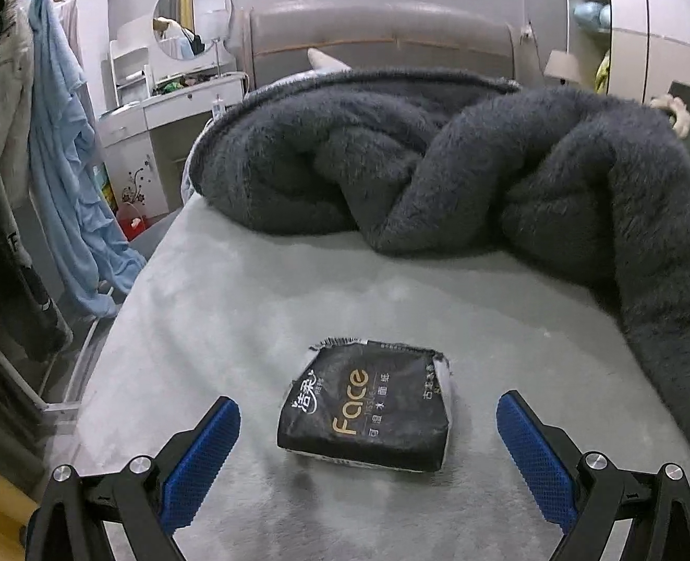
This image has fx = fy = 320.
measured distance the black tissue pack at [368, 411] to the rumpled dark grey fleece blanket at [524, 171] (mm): 206
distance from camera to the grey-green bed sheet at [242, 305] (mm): 234
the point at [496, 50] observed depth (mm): 1336
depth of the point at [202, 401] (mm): 164
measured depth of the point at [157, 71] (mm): 1211
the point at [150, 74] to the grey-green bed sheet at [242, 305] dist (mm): 1760
